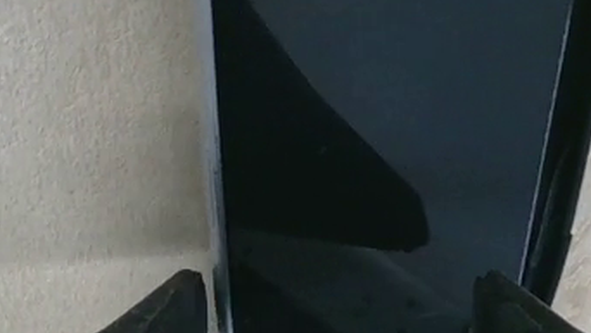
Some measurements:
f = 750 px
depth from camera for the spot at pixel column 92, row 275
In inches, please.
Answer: roughly 6.3 inches
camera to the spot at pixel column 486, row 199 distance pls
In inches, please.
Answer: roughly 6.2 inches
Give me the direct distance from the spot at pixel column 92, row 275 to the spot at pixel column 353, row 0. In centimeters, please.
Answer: roughly 7.9 centimeters
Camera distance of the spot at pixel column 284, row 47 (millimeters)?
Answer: roughly 128 millimeters
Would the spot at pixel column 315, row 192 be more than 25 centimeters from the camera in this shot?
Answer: no
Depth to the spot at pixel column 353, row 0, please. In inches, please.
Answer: roughly 5.0 inches
